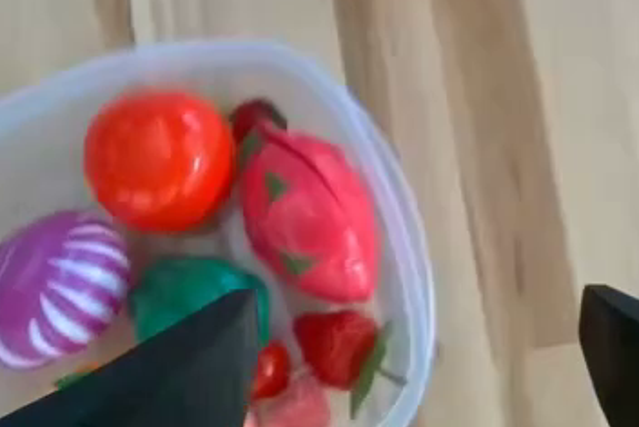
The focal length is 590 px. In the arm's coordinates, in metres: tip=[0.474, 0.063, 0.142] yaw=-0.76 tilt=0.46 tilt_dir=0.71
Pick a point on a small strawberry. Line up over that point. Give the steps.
Small strawberry: at (342, 337)
Where the gripper would land: (378, 288)
Gap right in the image ≈ -0.015 m
Gap up in the image ≈ -0.016 m
Image right, in the arm's axes = (cos(yaw), sin(yaw)) = (cos(-0.76), sin(-0.76)) = (0.725, -0.689)
Image up, in the arm's axes = (-sin(yaw), cos(yaw)) = (0.689, 0.725)
Move = gap right · image right + gap up · image up = -0.015 · (0.725, -0.689) + (-0.016) · (0.689, 0.725) = (-0.022, -0.001) m
Goal = tip + move = (0.474, 0.063) + (-0.022, -0.001) = (0.452, 0.062) m
Distance to move = √((-0.022)² + (-0.001)²) = 0.022 m
Lined up already (within 0.02 m)? 0.022 ≥ 0.02, so no
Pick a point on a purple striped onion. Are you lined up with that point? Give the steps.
Purple striped onion: at (51, 284)
Where the gripper would land: (378, 288)
Gap right in the image ≈ -0.110 m
Gap up in the image ≈ 0.002 m
Image right, in the arm's axes = (cos(yaw), sin(yaw)) = (cos(-0.76), sin(-0.76)) = (0.725, -0.689)
Image up, in the arm's axes = (-sin(yaw), cos(yaw)) = (0.689, 0.725)
Move = gap right · image right + gap up · image up = -0.110 · (0.725, -0.689) + 0.002 · (0.689, 0.725) = (-0.078, 0.077) m
Goal = tip + move = (0.474, 0.063) + (-0.078, 0.077) = (0.396, 0.140) m
Distance to move = √((-0.078)² + 0.077²) = 0.110 m
Lined up (within 0.02 m)? 0.110 ≥ 0.02, so no
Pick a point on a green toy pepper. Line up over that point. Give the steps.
Green toy pepper: at (184, 282)
Where the gripper would land: (378, 288)
Gap right in the image ≈ -0.069 m
Gap up in the image ≈ 0.003 m
Image right, in the arm's axes = (cos(yaw), sin(yaw)) = (cos(-0.76), sin(-0.76)) = (0.725, -0.689)
Image up, in the arm's axes = (-sin(yaw), cos(yaw)) = (0.689, 0.725)
Move = gap right · image right + gap up · image up = -0.069 · (0.725, -0.689) + 0.003 · (0.689, 0.725) = (-0.048, 0.050) m
Goal = tip + move = (0.474, 0.063) + (-0.048, 0.050) = (0.426, 0.113) m
Distance to move = √((-0.048)² + 0.050²) = 0.069 m
Lined up already (within 0.02 m)? 0.069 ≥ 0.02, so no
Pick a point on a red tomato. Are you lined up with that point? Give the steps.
Red tomato: at (160, 144)
Where the gripper would land: (378, 288)
Gap right in the image ≈ -0.077 m
Gap up in the image ≈ 0.049 m
Image right, in the arm's axes = (cos(yaw), sin(yaw)) = (cos(-0.76), sin(-0.76)) = (0.725, -0.689)
Image up, in the arm's axes = (-sin(yaw), cos(yaw)) = (0.689, 0.725)
Move = gap right · image right + gap up · image up = -0.077 · (0.725, -0.689) + 0.049 · (0.689, 0.725) = (-0.022, 0.089) m
Goal = tip + move = (0.474, 0.063) + (-0.022, 0.089) = (0.452, 0.152) m
Distance to move = √((-0.022)² + 0.089²) = 0.092 m
Lined up (within 0.02 m)? 0.092 ≥ 0.02, so no
